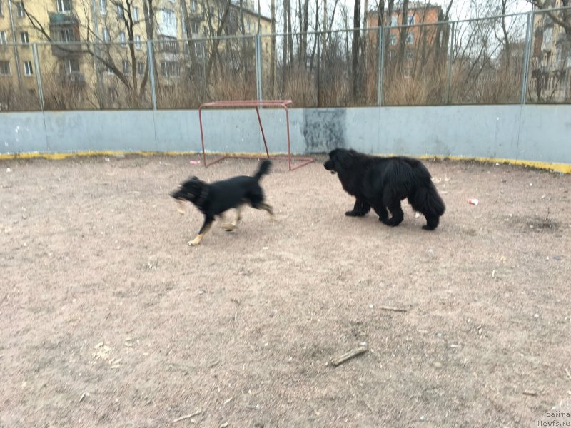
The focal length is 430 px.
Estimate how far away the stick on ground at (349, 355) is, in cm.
300.0
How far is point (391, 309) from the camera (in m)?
3.637
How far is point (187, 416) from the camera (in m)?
2.500
